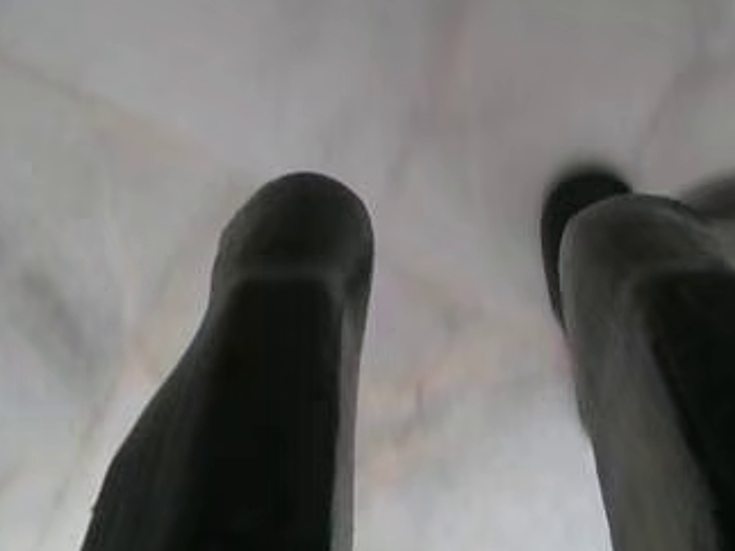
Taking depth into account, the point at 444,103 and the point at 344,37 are 8 centimeters apart.
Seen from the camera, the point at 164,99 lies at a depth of 63 centimeters.
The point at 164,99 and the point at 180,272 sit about 12 centimeters from each other.
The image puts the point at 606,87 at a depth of 60 centimeters.
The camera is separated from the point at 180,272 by 65 centimeters.
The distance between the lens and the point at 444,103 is 61 centimeters.
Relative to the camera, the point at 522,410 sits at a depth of 64 centimeters.
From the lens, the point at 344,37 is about 61 centimeters away.
